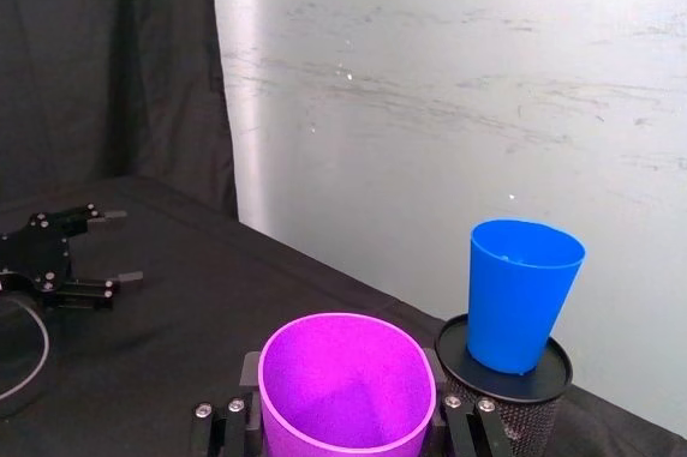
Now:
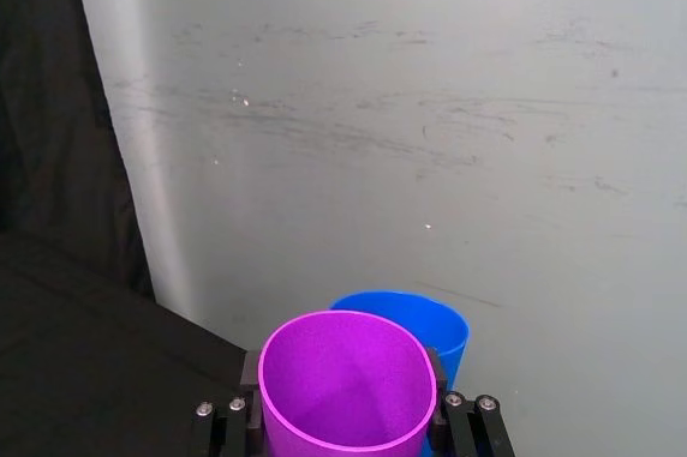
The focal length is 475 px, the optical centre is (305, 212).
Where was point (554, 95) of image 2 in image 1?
[649, 82]
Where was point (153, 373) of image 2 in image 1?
[284, 288]
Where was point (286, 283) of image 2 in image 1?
[367, 244]
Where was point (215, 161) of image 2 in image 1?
[312, 129]
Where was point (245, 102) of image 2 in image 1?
[349, 76]
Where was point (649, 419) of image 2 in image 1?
out of view
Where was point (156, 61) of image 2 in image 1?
[267, 36]
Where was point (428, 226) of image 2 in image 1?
[512, 196]
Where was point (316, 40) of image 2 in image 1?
[425, 23]
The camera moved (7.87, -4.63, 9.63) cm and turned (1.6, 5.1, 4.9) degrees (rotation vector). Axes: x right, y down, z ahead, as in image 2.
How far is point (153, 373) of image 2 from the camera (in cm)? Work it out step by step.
Match in image 1: (284, 288)
Lens distortion: small
Without the rotation = (284, 288) rotated by (-1.6, -5.1, -4.9) degrees = (248, 306)
Disparity in x = 248 - 153 = 95 px
Pixels from centre = 248 - 305 = -57 px
Depth = (focal length * move right - pixels from centre * move ahead) / disparity = (475 * 7.87 - (-57) * 9.63) / 95 = (3738.25 - (-548.91)) / 95 = 4287.16 / 95 = 45.1 cm
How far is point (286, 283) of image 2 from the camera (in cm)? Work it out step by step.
Match in image 1: (367, 244)
Lens distortion: small
Without the rotation = (367, 244) rotated by (-1.6, -5.1, -4.9) degrees = (328, 253)
Disparity in x = 328 - 286 = 42 px
Pixels from centre = 328 - 305 = 23 px
Depth = (focal length * move right - pixels from centre * move ahead) / disparity = (475 * 7.87 - 23 * 9.63) / 42 = (3738.25 - 221.49) / 42 = 3516.76 / 42 = 83.7 cm
